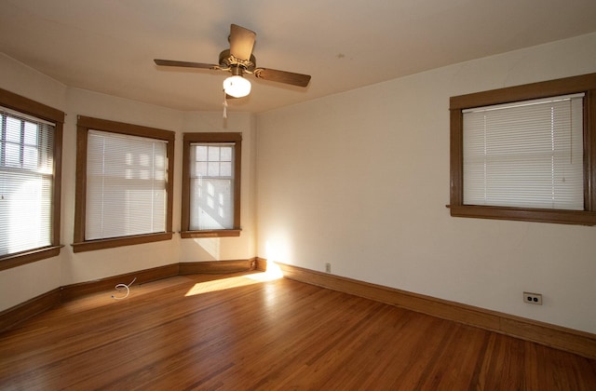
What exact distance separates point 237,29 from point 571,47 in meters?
2.81

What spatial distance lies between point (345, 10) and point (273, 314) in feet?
9.68

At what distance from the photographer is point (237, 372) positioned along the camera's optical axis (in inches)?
82.4

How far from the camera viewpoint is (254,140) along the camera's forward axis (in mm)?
4809

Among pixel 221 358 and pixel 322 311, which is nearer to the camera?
pixel 221 358

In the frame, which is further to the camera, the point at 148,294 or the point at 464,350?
the point at 148,294

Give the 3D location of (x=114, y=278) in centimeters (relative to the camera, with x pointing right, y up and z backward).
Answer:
(-256, -116, -389)

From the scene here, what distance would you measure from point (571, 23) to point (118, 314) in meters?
5.00

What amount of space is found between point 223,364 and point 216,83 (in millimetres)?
2991

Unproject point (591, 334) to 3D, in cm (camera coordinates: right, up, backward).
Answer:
(243, -115, -230)

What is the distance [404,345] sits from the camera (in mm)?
2480

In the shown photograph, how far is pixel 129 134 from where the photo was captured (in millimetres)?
4016

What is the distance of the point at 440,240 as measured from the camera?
3.02 meters

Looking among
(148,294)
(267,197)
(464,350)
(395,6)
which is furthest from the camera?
(267,197)

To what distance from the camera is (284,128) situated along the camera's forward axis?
4457 mm

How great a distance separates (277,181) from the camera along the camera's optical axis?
179 inches

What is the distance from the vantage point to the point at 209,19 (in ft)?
7.04

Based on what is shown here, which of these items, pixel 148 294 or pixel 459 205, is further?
pixel 148 294

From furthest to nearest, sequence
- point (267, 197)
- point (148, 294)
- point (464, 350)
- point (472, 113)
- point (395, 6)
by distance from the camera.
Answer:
1. point (267, 197)
2. point (148, 294)
3. point (472, 113)
4. point (464, 350)
5. point (395, 6)

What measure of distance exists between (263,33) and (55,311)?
12.2 feet

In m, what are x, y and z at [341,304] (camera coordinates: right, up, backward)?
(0.52, -1.33, -3.38)

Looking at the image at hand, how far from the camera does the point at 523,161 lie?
2.60 meters

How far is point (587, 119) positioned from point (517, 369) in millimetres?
2107
